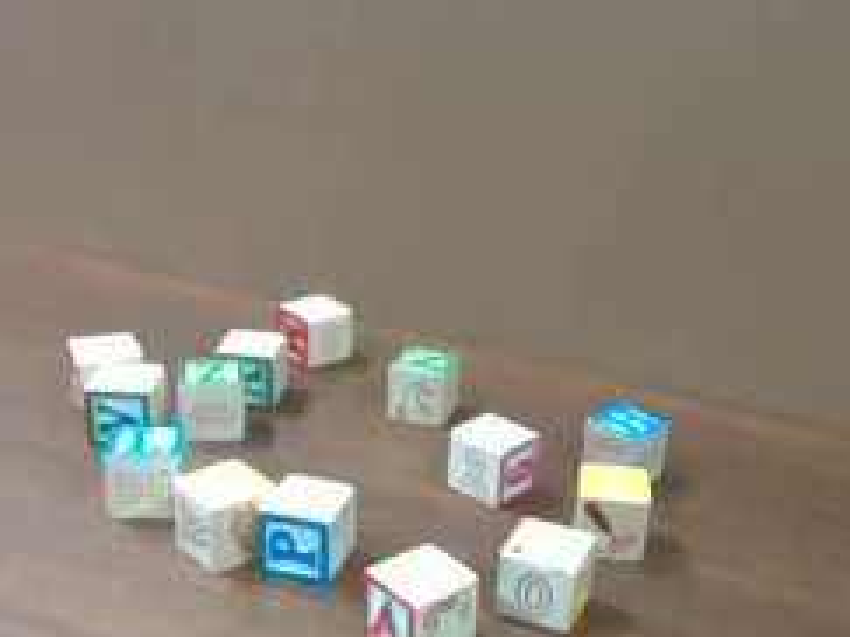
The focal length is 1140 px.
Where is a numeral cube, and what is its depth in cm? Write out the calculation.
Position in the image: (421, 614)
Endpoints: (369, 609), (473, 609)
Span in the image = 473 - 369 = 104 px
Physical span: about 3.7 cm
Depth = focal length * physical span / span in the image = 1140 * 3.7 / 104 = 40.6 cm
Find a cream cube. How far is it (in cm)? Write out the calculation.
Position in the image: (543, 575)
Endpoints: (532, 625), (557, 526)
Span in the image = sqrt((557 - 532)^2 + (625 - 526)^2) = 102 px
Physical span: about 3.8 cm
Depth = focal length * physical span / span in the image = 1140 * 3.8 / 102 = 42.5 cm
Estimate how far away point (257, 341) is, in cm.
57.6
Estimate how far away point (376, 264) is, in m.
0.69
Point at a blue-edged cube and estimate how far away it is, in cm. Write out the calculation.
Position in the image: (141, 446)
Endpoints: (145, 425), (145, 516)
Span in the image = 516 - 425 = 91 px
Physical span: about 3.8 cm
Depth = focal length * physical span / span in the image = 1140 * 3.8 / 91 = 47.6 cm
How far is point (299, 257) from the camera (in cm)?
70.9
